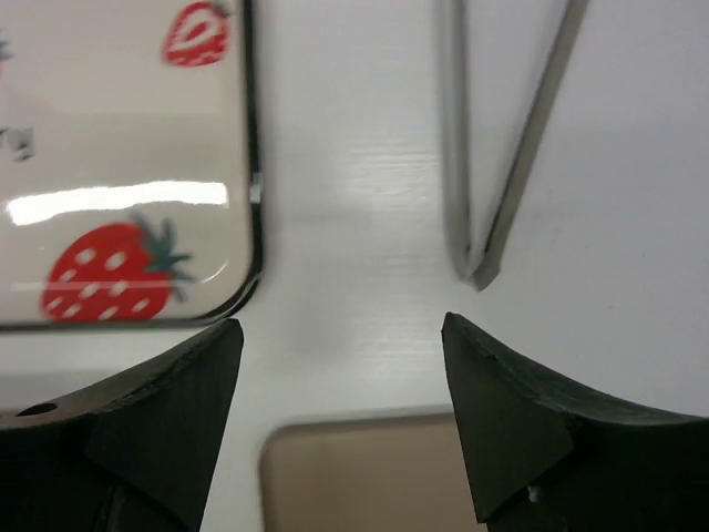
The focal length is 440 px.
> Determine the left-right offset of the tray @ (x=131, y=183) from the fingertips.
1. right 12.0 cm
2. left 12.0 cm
2
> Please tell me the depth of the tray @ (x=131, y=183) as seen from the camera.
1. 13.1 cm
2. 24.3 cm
2
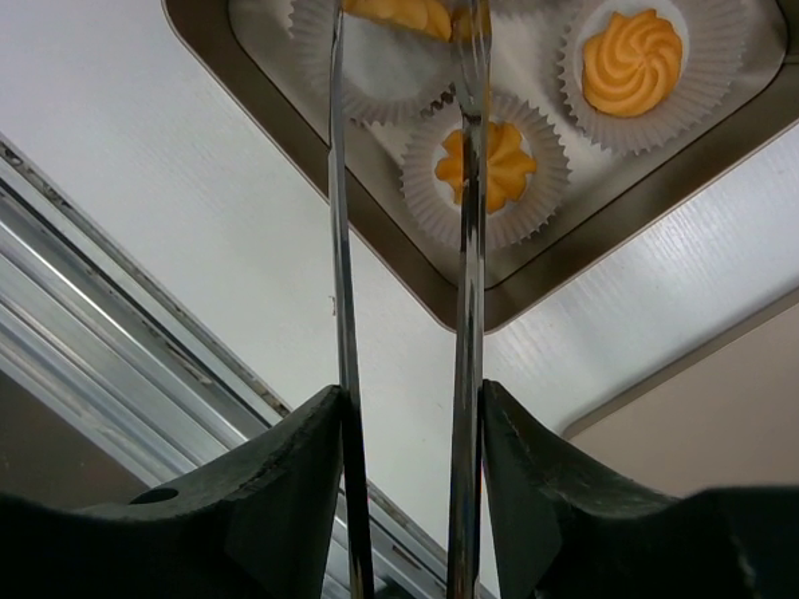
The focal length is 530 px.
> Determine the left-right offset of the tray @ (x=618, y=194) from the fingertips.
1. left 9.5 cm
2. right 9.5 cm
2
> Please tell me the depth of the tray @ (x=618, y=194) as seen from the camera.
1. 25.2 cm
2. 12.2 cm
1
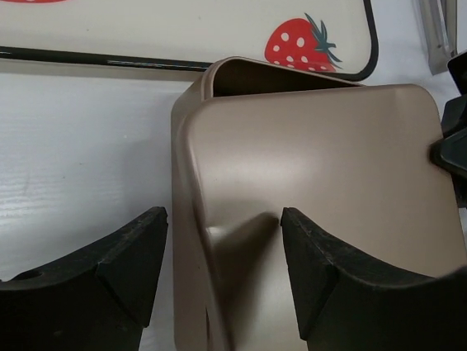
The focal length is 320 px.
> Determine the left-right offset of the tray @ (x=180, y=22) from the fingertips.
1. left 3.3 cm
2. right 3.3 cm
1
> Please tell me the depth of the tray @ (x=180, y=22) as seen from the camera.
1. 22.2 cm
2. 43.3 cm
1
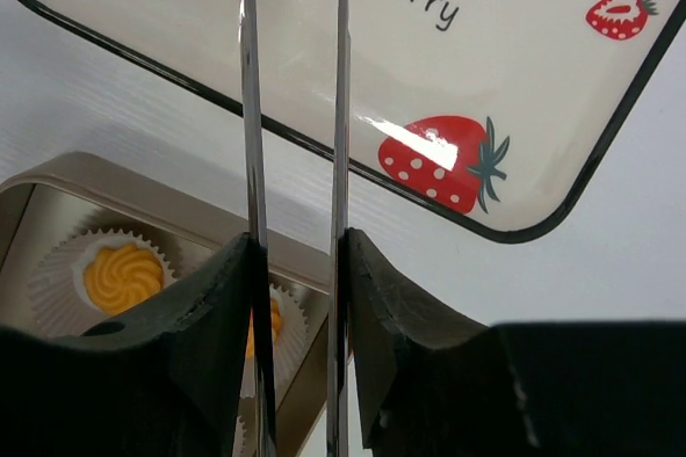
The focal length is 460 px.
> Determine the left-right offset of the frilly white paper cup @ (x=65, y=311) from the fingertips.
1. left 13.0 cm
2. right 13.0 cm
1
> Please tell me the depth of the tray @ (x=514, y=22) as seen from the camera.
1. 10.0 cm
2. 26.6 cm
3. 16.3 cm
2
